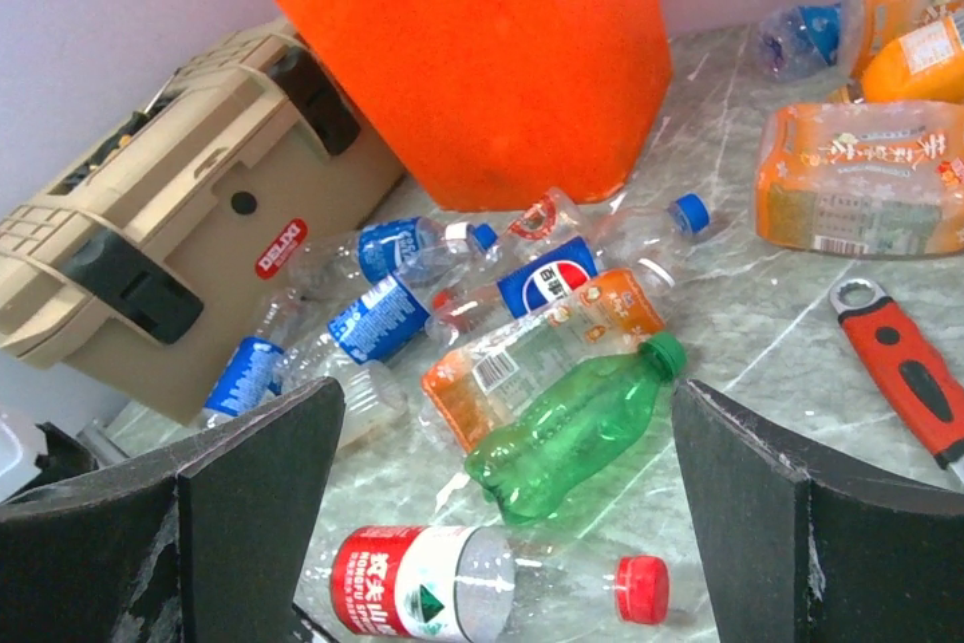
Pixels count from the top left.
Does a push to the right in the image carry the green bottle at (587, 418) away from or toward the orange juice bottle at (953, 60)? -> toward
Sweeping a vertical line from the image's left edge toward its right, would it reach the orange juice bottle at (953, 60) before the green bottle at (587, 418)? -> no
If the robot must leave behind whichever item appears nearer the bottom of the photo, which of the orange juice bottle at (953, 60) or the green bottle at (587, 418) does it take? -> the orange juice bottle
